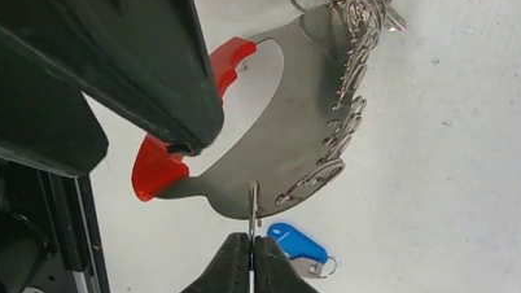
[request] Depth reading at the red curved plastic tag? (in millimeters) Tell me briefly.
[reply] Roughly 178mm.
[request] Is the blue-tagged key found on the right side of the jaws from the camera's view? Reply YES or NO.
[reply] YES.
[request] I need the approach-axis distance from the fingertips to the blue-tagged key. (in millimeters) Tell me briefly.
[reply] 111mm.
